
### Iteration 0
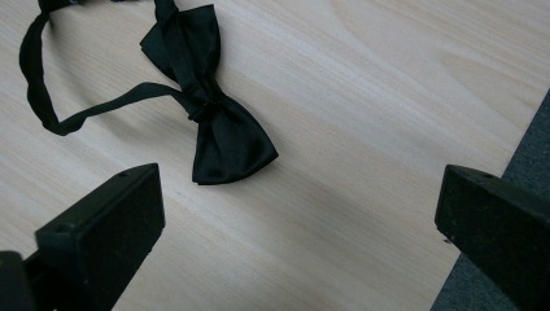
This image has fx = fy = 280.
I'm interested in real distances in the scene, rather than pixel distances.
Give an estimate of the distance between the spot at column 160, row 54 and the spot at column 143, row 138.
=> 0.049 metres
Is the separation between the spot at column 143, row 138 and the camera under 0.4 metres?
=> yes

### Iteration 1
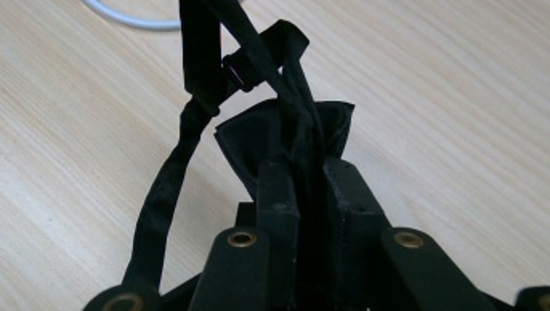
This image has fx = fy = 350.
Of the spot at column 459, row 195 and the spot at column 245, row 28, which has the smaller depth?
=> the spot at column 245, row 28
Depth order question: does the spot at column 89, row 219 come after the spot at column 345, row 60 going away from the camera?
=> no
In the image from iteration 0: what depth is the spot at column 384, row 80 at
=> 0.155 metres
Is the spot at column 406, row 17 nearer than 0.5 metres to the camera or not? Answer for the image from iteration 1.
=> yes

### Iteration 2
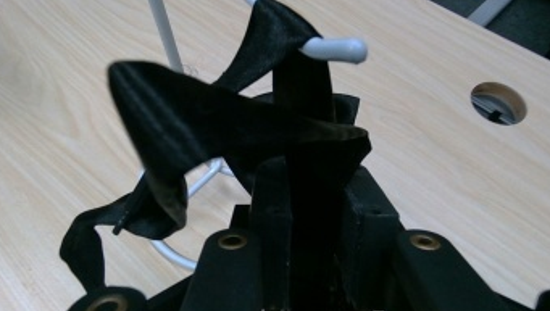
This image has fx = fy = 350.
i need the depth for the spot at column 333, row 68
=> 0.338 metres
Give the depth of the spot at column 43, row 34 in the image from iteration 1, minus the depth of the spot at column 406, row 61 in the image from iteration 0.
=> 0.064 metres

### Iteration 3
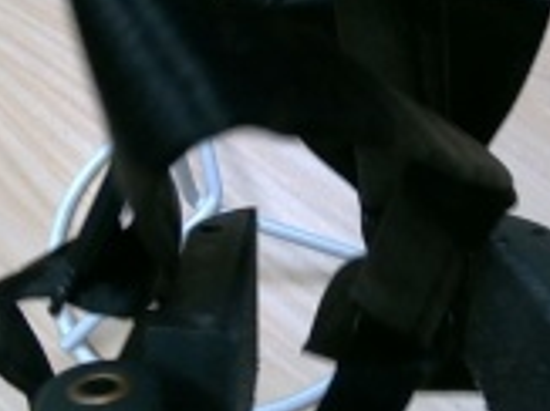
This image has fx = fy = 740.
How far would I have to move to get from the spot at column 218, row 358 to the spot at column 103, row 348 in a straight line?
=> 0.198 metres
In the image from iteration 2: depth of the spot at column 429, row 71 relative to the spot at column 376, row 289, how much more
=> 0.259 metres

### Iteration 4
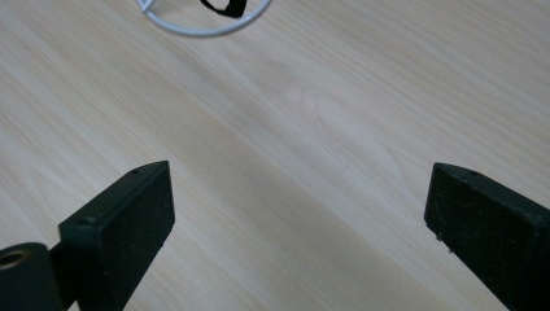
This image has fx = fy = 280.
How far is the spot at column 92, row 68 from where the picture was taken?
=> 0.244 metres
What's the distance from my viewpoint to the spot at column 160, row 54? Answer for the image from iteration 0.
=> 0.157 metres
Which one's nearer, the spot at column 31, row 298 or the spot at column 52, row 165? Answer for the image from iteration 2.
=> the spot at column 31, row 298
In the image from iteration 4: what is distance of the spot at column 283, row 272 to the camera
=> 0.197 metres
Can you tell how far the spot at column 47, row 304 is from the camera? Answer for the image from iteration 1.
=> 0.180 metres
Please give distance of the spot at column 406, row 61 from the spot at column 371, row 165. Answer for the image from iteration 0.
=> 0.061 metres
